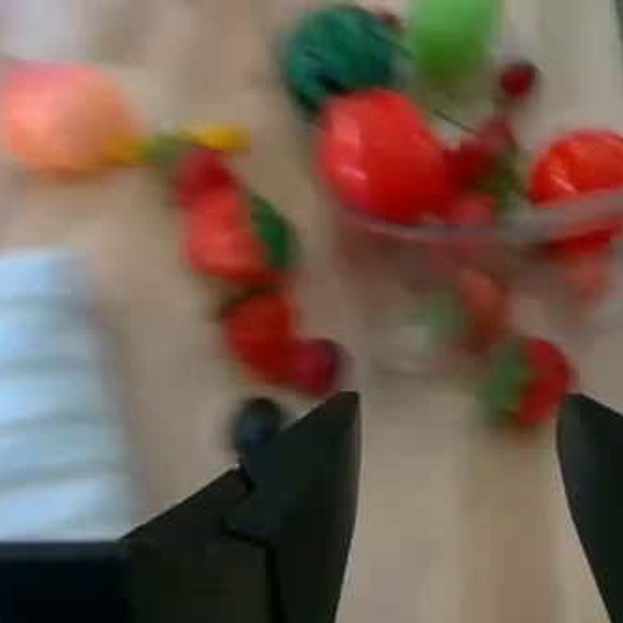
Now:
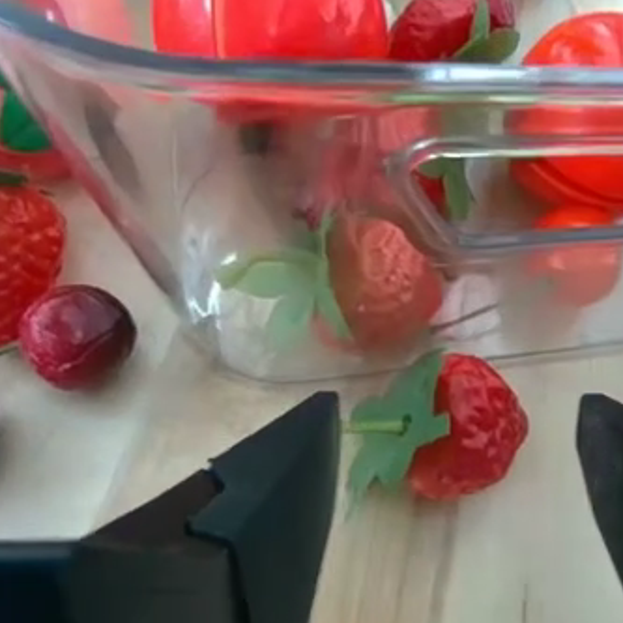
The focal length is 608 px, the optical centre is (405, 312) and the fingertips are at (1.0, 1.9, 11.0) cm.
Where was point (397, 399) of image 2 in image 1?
[500, 367]
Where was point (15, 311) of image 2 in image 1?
[279, 361]
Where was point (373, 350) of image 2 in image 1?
[475, 348]
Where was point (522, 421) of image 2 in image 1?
[576, 366]
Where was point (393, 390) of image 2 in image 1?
[496, 364]
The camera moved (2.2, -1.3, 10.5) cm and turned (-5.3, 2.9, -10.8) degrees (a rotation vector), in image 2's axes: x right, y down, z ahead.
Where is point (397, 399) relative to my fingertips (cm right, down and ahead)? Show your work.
Same point in image 1: (500, 367)
Lens distortion: small
With the camera's turn undone = (500, 367) rotated by (5.3, -2.9, 10.8) degrees = (462, 325)
Disparity in y = 325 − 399 = -74 px
Pixels from centre = 325 − 312 = 13 px
Depth = (focal length × move down − pixels from centre × move ahead) ÷ disparity = (608 × (-1.3) − 13 × 10.5) ÷ (-74) = (-790.4 − 136.5) ÷ (-74) = -926.9 ÷ (-74) = 12.5 cm
Right of the camera = (x − centre x) × depth ÷ focal length = (397 − 405) × 12.5 ÷ 608 = -0.2 cm
Down from the camera = (y − centre y) × depth ÷ focal length = (399 − 312) × 12.5 ÷ 608 = 1.8 cm
Offset = (right, down, depth) − fingertips = (-0.2, 1.8, 12.5) − (1.0, 1.9, 11.0) = (-1.2, -0.1, 1.5) cm
Would closing now pinch that exact spot? maybe
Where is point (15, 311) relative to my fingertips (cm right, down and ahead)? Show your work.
Same point in image 1: (279, 361)
Lens distortion: small
With the camera's turn undone = (279, 361) rotated by (5.3, -2.9, 10.8) degrees = (245, 278)
Disparity in x = 245 − 15 = 230 px
Pixels from centre = 245 − 405 = -160 px
Depth = (focal length × move right − pixels from centre × move ahead) ÷ disparity = (608 × 2.2 − (-160) × 10.5) ÷ 230 = (1337.6 − (-1680)) ÷ 230 = 3017.6 ÷ 230 = 13.1 cm
Right of the camera = (x − centre x) × depth ÷ focal length = (15 − 405) × 13.1 ÷ 608 = -8.4 cm
Down from the camera = (y − centre y) × depth ÷ focal length = (311 − 312) × 13.1 ÷ 608 = 0.0 cm
Offset = (right, down, depth) − fingertips = (-8.4, 0.0, 13.1) − (1.0, 1.9, 11.0) = (-9.4, -1.9, 2.1) cm
Would closing now pinch that exact spot? no
